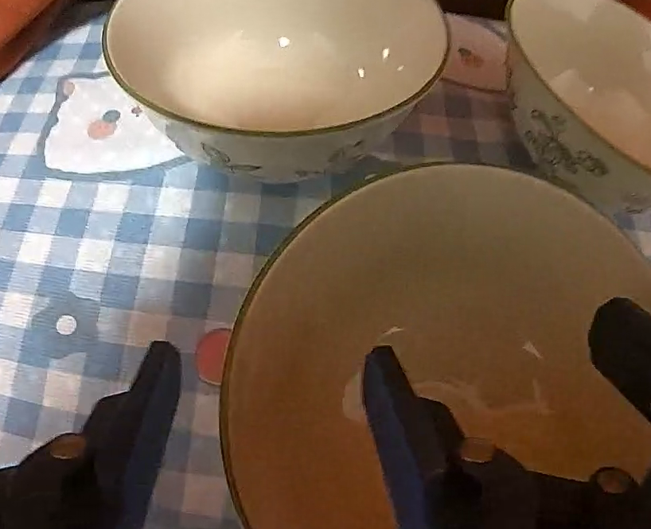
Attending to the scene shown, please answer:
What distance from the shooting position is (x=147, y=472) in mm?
81

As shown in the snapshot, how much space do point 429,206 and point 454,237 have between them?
0.014m

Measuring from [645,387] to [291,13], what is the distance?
0.200 meters

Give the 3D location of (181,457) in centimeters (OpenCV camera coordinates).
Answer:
(-4.9, 6.8, 15.8)

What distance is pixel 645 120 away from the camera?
21.4 cm

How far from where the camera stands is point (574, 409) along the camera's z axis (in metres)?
0.142

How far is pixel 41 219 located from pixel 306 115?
0.416 feet

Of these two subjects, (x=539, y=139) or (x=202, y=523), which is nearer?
(x=202, y=523)

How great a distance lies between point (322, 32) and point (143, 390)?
0.178 metres

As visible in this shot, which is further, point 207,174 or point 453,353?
point 207,174

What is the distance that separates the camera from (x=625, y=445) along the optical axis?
0.401 ft

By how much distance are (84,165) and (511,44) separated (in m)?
0.196

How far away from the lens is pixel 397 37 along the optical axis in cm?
18.6

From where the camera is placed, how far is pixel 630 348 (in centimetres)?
9.8

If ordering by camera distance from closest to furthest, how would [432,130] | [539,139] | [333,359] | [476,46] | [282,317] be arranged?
1. [282,317]
2. [333,359]
3. [539,139]
4. [432,130]
5. [476,46]

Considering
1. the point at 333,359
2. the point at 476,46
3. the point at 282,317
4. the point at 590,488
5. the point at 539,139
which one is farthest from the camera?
the point at 476,46

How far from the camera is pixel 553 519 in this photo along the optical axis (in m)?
0.069

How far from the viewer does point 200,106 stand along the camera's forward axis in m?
0.198

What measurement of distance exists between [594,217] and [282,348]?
0.316 feet

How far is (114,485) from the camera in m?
0.068

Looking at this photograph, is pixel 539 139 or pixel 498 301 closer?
pixel 498 301

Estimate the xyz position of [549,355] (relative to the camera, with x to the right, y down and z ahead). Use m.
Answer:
(0.074, 0.030, 0.148)

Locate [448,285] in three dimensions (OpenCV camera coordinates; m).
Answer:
(0.038, 0.007, 0.149)
